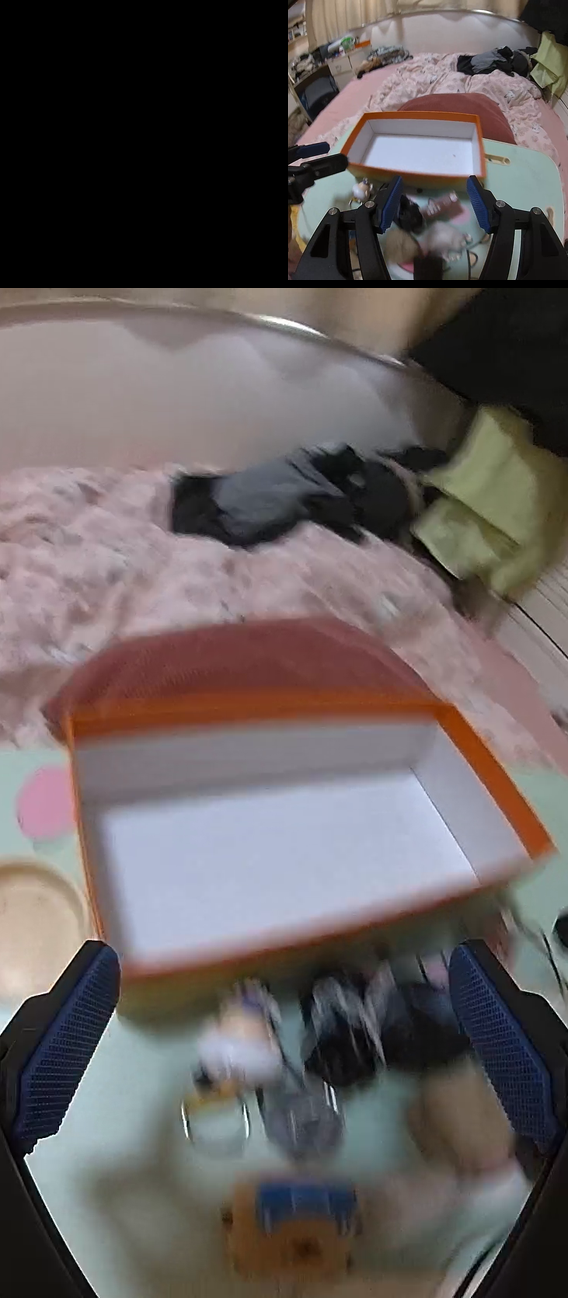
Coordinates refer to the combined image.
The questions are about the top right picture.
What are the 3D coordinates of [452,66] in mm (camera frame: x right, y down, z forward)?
(180, -557, 873)

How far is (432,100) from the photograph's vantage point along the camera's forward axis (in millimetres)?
355

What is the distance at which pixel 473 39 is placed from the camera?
960 millimetres

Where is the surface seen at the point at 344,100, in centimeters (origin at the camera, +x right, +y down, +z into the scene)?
(-63.4, -30.1, 83.7)

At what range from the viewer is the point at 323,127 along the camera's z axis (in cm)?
66.2

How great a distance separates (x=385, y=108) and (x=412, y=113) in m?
0.365

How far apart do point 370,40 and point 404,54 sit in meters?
0.517

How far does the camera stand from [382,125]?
289 millimetres

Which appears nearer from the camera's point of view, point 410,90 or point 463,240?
point 463,240

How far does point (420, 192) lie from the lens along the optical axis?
21.5cm

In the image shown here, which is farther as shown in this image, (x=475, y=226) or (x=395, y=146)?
(x=395, y=146)

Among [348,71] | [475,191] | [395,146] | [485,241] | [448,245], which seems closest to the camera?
[475,191]

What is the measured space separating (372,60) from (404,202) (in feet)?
4.748

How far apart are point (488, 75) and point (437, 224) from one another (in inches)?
27.63

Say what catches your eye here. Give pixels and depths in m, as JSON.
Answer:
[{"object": "pale green table", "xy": [527, 183], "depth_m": 0.199}, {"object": "orange box", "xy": [417, 148], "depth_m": 0.275}]

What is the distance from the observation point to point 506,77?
2.015 ft

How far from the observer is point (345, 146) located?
0.211 m

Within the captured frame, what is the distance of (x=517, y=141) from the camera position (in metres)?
0.457
